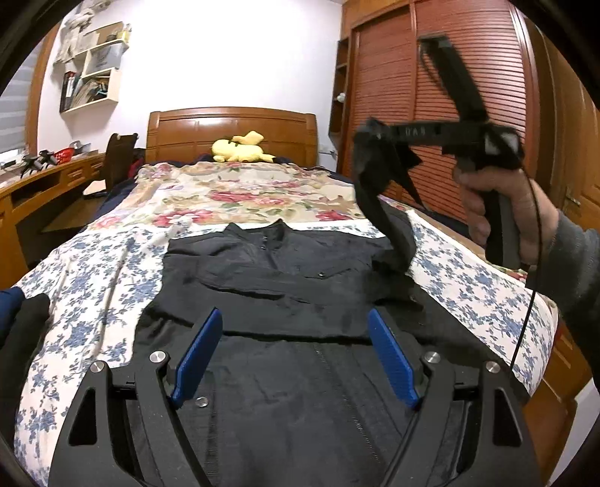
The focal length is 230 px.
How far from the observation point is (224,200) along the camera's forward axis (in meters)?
0.880

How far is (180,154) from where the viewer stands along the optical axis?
4.765 ft

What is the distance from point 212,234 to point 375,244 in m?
0.406

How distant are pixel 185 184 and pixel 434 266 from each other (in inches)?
44.94

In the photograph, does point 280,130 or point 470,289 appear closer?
point 470,289

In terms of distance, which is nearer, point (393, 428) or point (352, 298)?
point (393, 428)

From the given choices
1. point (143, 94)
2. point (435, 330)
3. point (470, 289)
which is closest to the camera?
point (435, 330)

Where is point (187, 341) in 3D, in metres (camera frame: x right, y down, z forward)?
(-0.045, 0.037, 0.085)

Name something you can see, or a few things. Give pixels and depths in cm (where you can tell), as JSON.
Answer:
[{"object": "red-flowered blanket", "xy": [243, 191], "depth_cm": 106.3}, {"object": "black jacket", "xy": [270, 300], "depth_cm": 35.8}, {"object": "slatted wardrobe", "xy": [431, 93], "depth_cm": 77.3}, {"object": "wooden headboard", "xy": [232, 129], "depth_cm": 152.9}, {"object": "yellow plush toy", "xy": [241, 147], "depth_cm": 147.9}, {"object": "sleeve", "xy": [389, 225]}]

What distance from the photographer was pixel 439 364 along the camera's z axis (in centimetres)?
6.8

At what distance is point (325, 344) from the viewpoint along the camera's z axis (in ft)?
0.929

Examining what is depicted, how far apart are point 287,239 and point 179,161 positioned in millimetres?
1276

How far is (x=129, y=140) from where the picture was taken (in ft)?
3.254

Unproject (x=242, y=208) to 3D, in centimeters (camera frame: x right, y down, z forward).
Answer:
(-19.1, -16.0, 80.8)

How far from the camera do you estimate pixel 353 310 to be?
0.331m

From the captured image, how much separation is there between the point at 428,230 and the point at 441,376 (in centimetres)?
76.1

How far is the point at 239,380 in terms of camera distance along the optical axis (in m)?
0.228

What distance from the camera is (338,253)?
51.8cm
